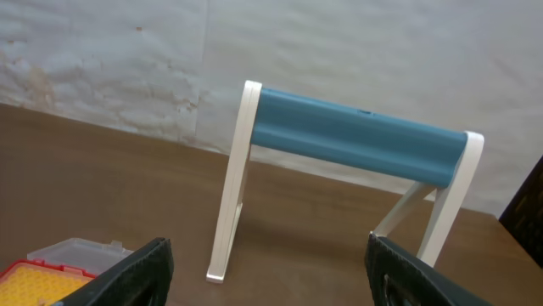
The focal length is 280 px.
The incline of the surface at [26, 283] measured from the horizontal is 4 degrees.
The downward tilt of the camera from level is 31 degrees.
